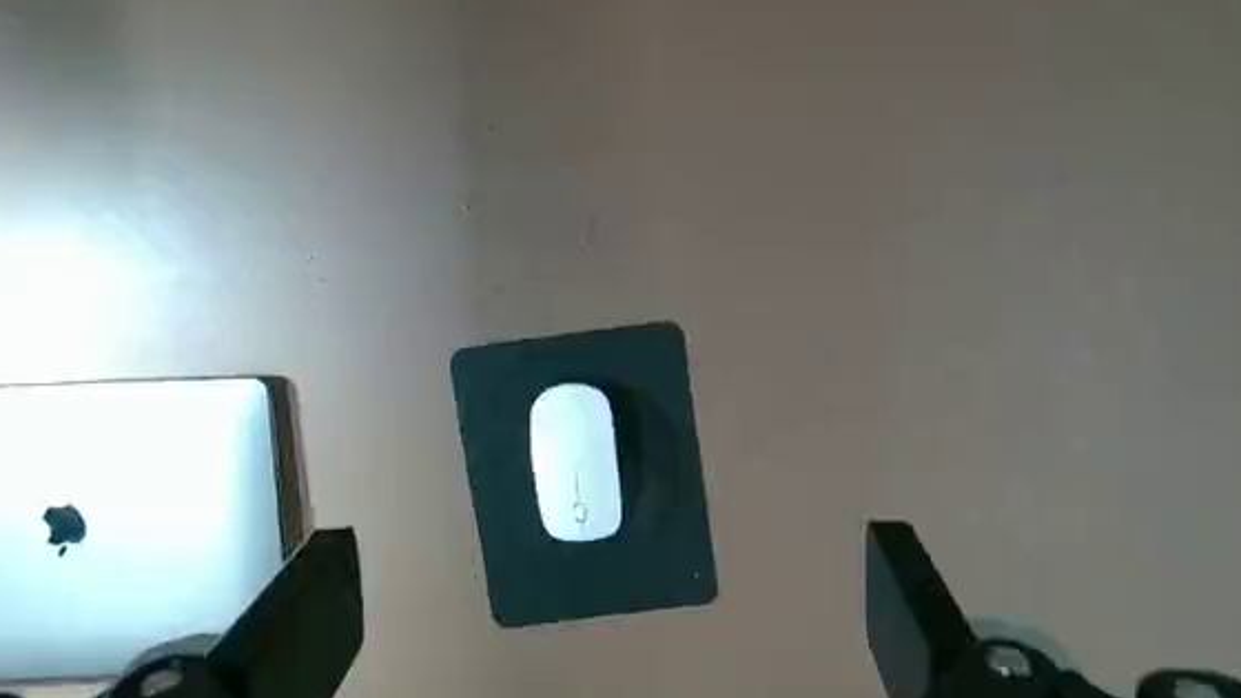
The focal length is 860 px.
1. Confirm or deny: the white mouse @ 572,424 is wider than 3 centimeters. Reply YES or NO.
YES
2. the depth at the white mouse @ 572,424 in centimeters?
58.4 centimeters
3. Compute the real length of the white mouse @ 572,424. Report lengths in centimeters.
11.4 centimeters
